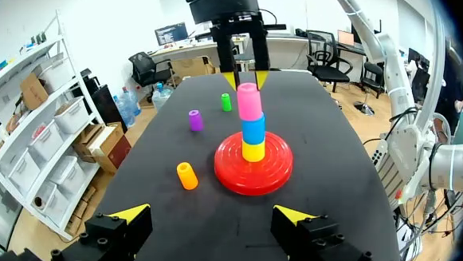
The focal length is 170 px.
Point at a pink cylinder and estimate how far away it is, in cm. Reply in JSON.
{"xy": [249, 95], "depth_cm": 25.4}
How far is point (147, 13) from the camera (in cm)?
229.5
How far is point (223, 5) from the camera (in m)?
0.122
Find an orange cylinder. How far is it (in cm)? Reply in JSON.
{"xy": [185, 171], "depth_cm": 31.5}
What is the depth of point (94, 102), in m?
1.502
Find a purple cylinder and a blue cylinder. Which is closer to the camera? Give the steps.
Purple cylinder: pixel (195, 119), depth ≈ 48.9 cm
Blue cylinder: pixel (254, 129), depth ≈ 29.4 cm
Comparison: 29.4 < 48.9
Closer to the camera: blue cylinder
